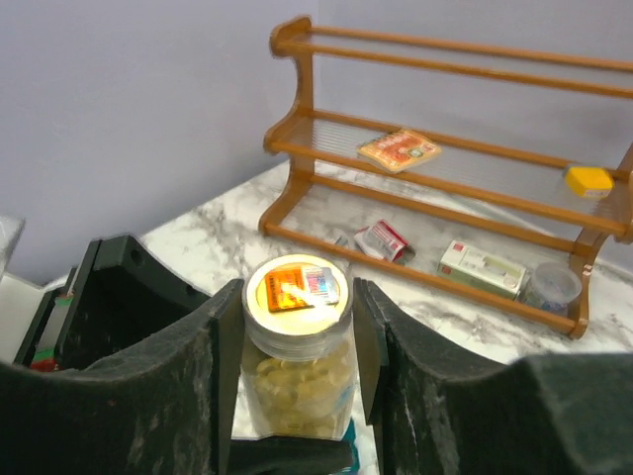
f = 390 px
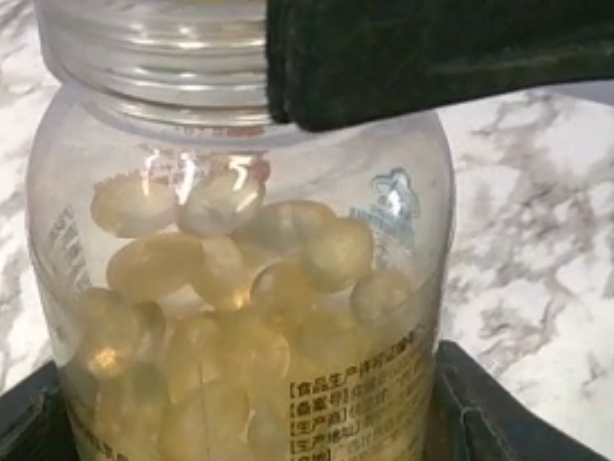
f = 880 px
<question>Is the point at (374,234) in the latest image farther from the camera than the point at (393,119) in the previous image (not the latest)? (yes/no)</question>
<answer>no</answer>
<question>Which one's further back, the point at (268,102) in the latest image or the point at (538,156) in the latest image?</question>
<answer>the point at (538,156) in the latest image</answer>
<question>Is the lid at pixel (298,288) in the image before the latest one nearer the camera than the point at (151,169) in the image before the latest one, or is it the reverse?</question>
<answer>the lid at pixel (298,288) in the image before the latest one</answer>
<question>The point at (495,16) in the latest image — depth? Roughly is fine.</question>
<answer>0.08 m</answer>
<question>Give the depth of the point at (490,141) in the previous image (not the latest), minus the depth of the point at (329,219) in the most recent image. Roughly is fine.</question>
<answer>0.56 m</answer>
